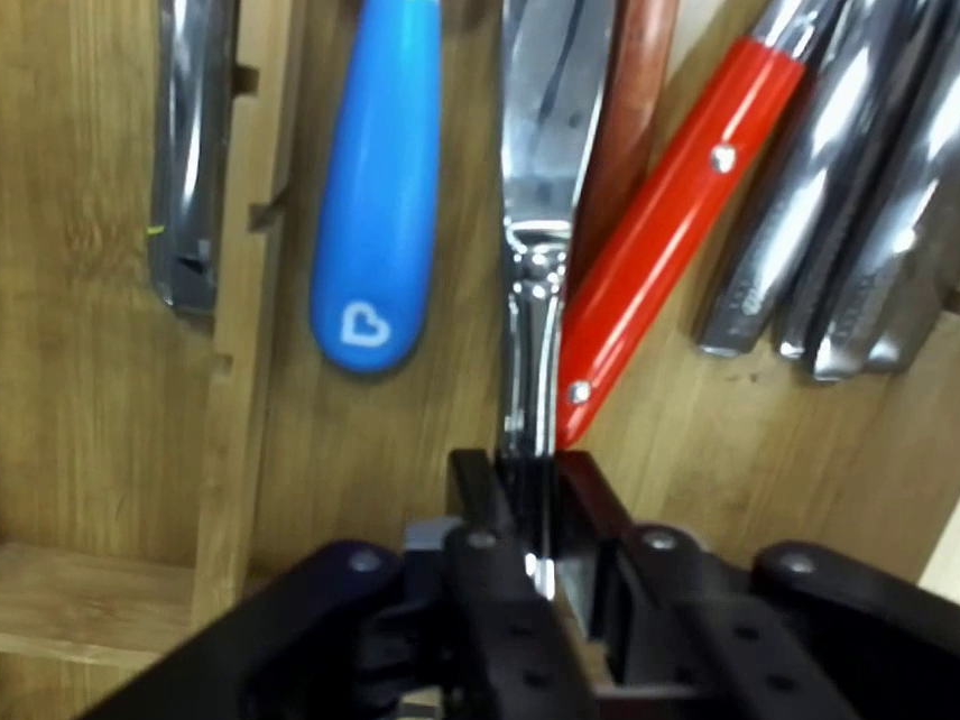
Looking at the red handle at pixel x=665, y=240, how wide is it? Roughly is fine. -> 15 millimetres
Give me the direct distance from the knife at pixel x=550, y=145 to the blue handle at pixel x=376, y=213. Roughly is fine. -> 34 millimetres
